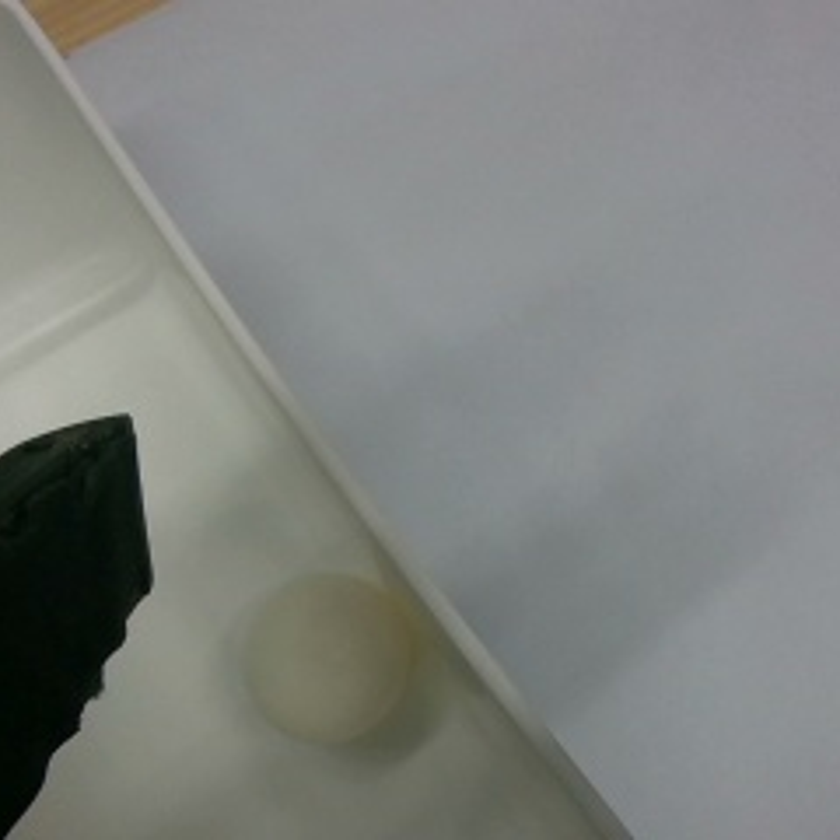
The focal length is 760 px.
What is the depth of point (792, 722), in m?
0.20
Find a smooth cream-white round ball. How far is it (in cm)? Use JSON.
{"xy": [330, 631], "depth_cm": 20.7}
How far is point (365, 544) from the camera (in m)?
0.22
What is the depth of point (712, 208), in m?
0.26
